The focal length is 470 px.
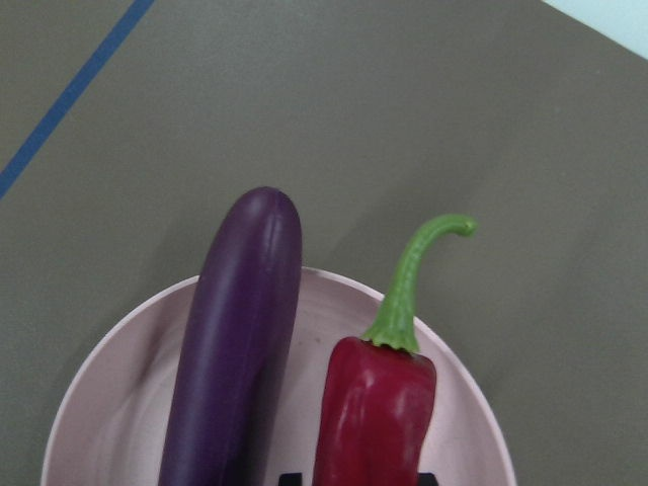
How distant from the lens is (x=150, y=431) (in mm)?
226

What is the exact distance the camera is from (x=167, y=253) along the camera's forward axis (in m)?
0.243

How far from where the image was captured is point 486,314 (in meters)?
0.220

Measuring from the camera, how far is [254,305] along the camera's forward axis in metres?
0.167

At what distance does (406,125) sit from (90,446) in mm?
215

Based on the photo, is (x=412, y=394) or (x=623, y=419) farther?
(x=623, y=419)

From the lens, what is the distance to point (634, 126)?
0.223 meters

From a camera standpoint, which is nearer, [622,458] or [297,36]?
[622,458]

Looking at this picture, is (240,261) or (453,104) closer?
(240,261)

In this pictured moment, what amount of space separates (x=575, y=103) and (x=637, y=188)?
0.163 ft

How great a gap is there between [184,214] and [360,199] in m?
0.092

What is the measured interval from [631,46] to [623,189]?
7.3 centimetres

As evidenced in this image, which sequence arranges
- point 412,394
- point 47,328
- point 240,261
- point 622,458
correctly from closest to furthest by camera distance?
point 412,394, point 240,261, point 622,458, point 47,328

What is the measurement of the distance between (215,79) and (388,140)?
0.100 m

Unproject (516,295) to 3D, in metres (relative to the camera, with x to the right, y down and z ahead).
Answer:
(0.090, 0.023, 0.219)

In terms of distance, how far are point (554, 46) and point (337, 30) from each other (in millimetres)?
109

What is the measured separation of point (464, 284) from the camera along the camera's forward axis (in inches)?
8.77

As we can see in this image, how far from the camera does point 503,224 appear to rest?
224 mm

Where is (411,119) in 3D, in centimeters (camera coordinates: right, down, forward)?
(4.4, -6.3, 23.7)

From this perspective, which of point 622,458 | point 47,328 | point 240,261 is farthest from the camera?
point 47,328

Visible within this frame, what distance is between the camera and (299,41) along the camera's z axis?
25.1 centimetres

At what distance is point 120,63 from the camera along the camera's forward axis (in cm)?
26.3

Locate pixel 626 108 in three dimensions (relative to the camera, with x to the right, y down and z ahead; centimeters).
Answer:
(14.5, -6.5, 22.4)
